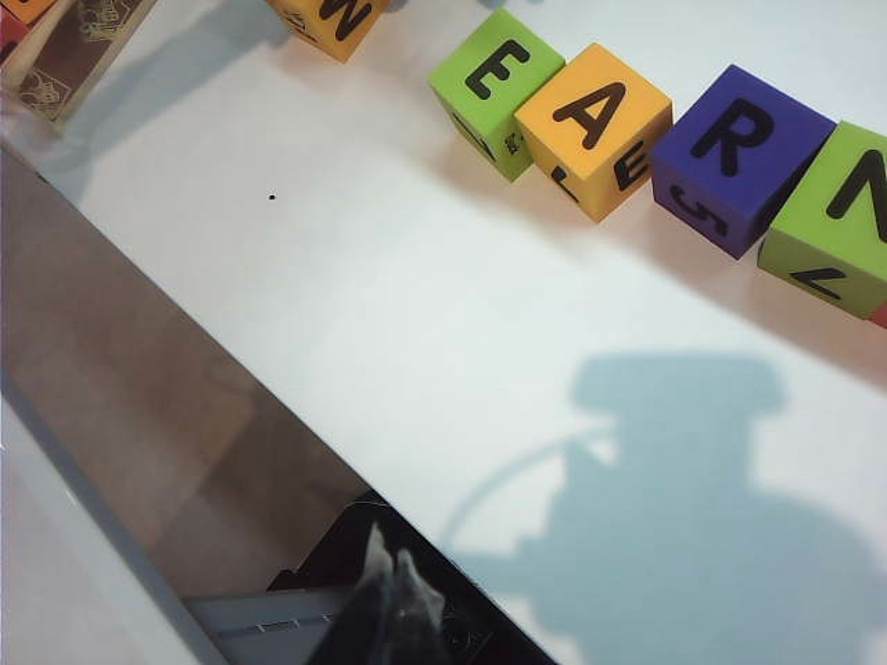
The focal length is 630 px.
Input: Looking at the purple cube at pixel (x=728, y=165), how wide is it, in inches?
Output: 2.1 in
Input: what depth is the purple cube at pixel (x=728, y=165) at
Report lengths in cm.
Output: 25.7 cm
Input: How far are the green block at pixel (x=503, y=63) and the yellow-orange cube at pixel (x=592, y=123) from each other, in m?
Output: 0.057 m
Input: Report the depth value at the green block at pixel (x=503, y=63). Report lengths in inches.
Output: 12.0 in
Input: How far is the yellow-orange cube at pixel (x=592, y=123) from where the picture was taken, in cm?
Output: 28.2 cm
